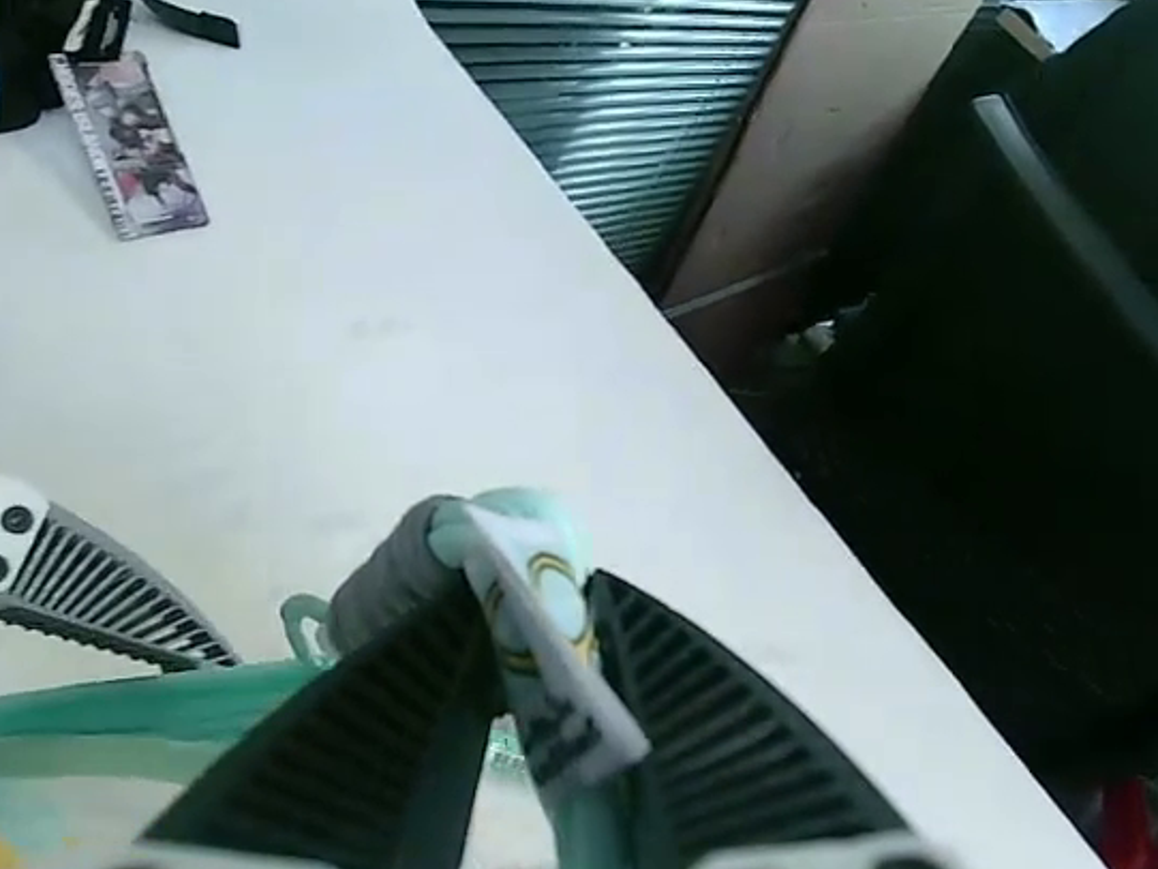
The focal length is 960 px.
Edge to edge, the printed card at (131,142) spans four centimetres.
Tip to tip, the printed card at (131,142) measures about nine centimetres.
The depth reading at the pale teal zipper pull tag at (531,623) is eleven centimetres.
